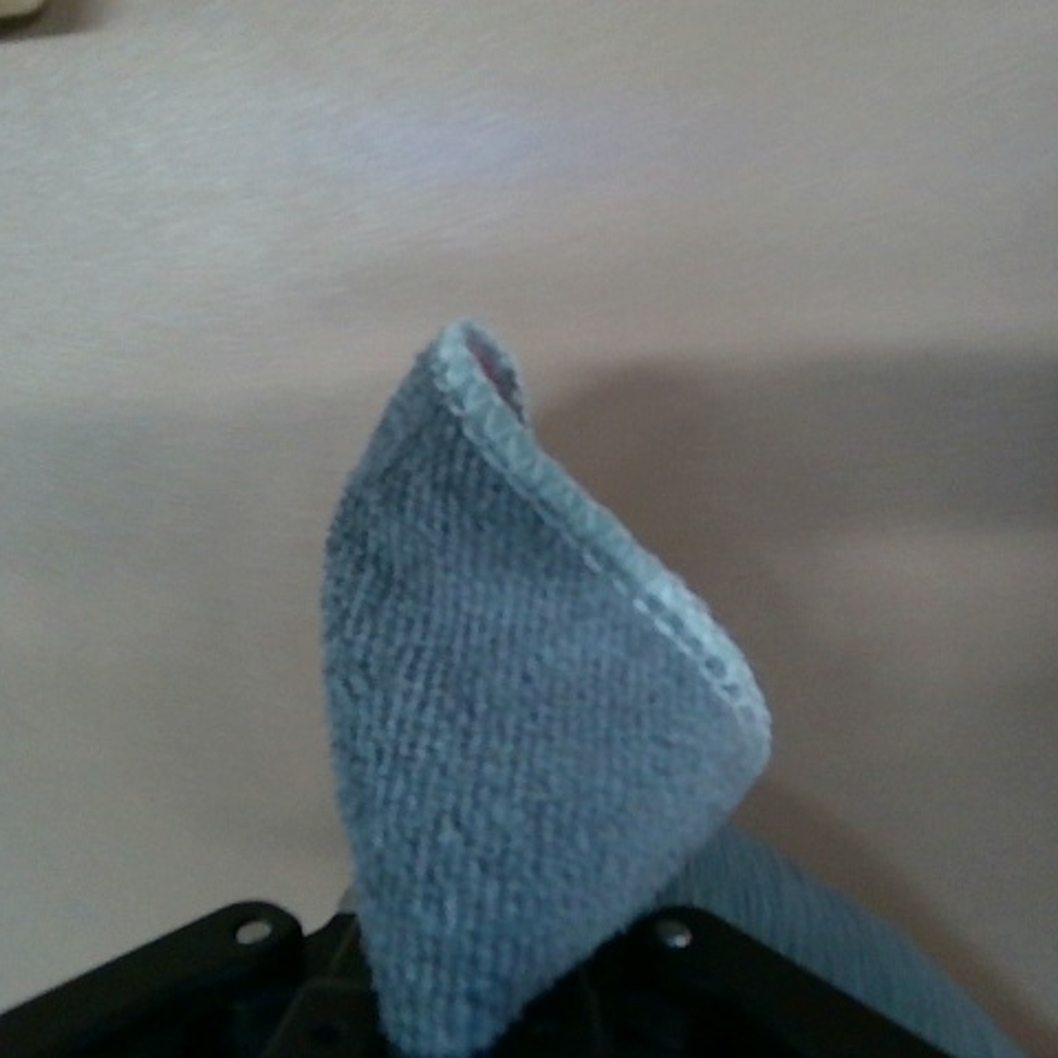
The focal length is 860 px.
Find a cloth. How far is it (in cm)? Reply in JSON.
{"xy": [552, 721], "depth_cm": 8.8}
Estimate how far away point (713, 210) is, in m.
0.133
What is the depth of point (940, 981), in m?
0.154
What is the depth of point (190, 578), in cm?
15.5
